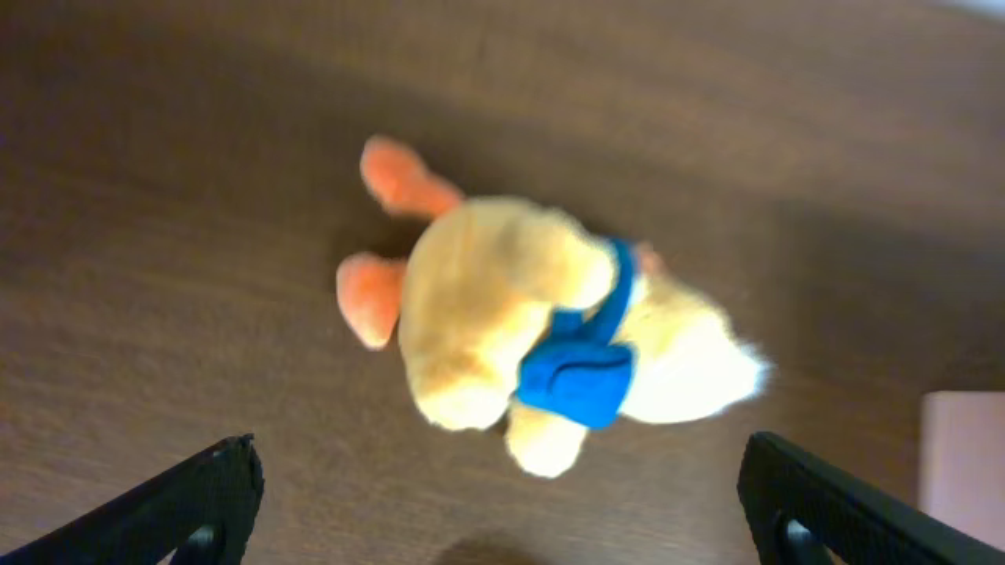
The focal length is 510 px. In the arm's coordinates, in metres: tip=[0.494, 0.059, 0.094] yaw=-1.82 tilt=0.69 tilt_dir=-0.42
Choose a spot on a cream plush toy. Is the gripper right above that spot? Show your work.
Cream plush toy: at (507, 272)
Where the gripper would land: (463, 431)
Gap right in the image ≈ 0.007 m
Gap up in the image ≈ 0.047 m
Image right, in the arm's axes = (cos(yaw), sin(yaw)) = (cos(-1.82), sin(-1.82)) = (-0.247, -0.969)
Image up, in the arm's axes = (-sin(yaw), cos(yaw)) = (0.969, -0.247)
Move = gap right × image right + gap up × image up = 0.007 × (-0.247, -0.969) + 0.047 × (0.969, -0.247) = (0.044, -0.018) m
Target = tip + move = (0.494, 0.059) + (0.044, -0.018) = (0.538, 0.041) m
Length of the move = √(0.044² + (-0.018)²) = 0.048 m
Lined up (within 0.02 m)? 0.048 ≥ 0.02, so no
